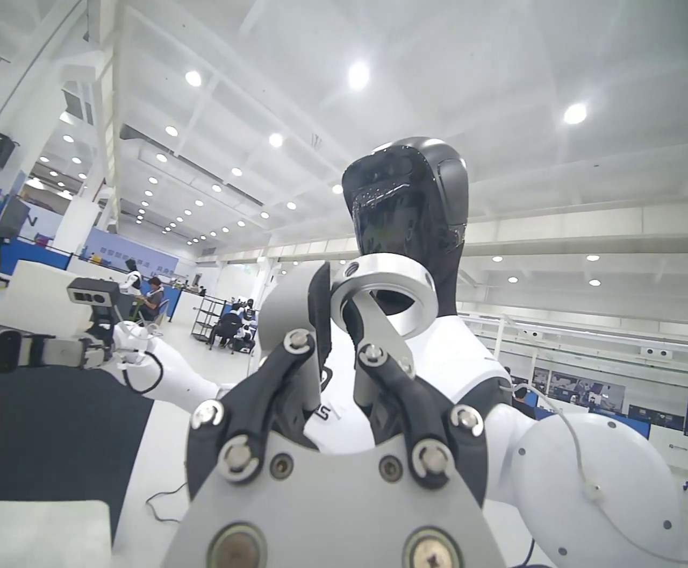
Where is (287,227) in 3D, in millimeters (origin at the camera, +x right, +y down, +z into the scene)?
(-1646, -2070, 8902)

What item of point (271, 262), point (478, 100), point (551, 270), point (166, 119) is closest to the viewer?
point (478, 100)

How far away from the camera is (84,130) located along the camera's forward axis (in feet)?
18.252

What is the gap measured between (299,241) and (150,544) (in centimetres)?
836.5

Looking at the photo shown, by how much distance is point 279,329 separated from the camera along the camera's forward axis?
0.314 feet

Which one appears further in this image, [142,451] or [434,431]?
[142,451]

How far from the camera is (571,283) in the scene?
6663 millimetres

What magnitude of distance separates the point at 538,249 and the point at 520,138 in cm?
279.0

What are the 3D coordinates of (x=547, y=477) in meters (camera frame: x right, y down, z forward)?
(0.161, 0.145, 0.180)

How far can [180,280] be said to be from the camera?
24.915 ft

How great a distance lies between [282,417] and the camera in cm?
7.8

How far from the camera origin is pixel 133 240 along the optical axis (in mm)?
7495

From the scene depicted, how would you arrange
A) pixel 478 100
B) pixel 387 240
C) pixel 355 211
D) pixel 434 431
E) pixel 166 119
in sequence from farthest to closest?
pixel 166 119, pixel 478 100, pixel 355 211, pixel 387 240, pixel 434 431

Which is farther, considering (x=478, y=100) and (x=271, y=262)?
(x=271, y=262)

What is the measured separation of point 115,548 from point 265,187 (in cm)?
770.4

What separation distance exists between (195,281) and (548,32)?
359.20 inches

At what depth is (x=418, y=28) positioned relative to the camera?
343.0 centimetres

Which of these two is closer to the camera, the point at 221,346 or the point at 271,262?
the point at 221,346

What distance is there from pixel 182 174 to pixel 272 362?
9.163 meters

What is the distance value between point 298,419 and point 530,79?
18.604 ft

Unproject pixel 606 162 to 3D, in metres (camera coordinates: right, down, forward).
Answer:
(4.988, -2.307, 4.289)

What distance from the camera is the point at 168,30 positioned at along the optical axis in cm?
398.9

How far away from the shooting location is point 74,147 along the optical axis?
5973 mm
